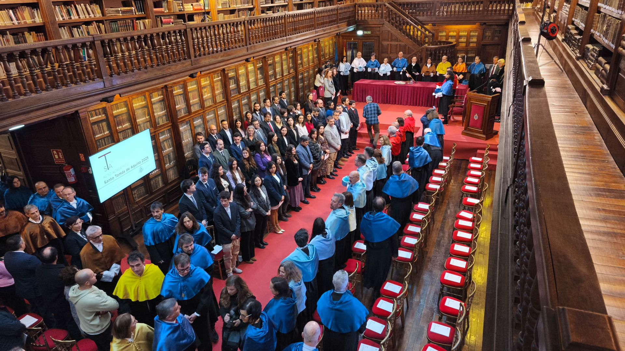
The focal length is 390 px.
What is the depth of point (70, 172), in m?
7.223
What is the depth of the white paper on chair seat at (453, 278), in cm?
550.4
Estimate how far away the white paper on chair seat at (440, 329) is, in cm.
458.2
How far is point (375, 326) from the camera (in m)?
4.742
